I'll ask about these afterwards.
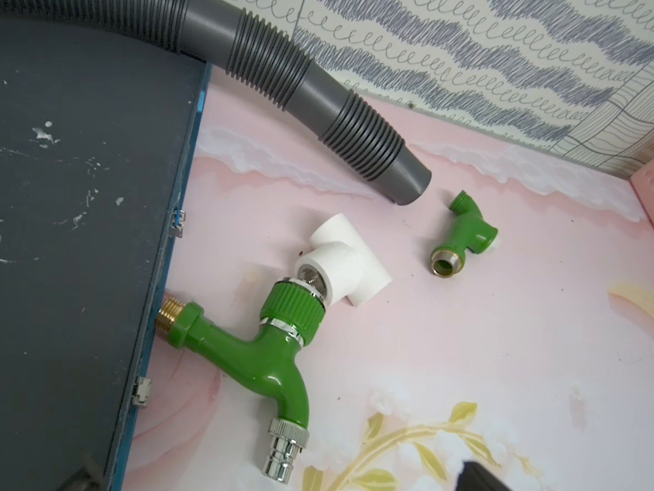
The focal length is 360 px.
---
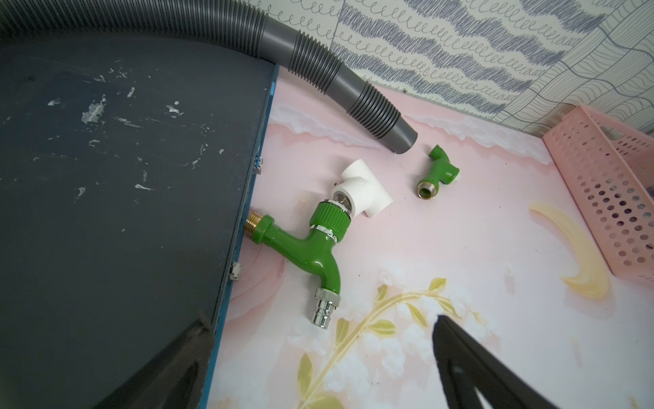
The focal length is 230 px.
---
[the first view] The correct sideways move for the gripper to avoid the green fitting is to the left.
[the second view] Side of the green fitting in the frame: right.
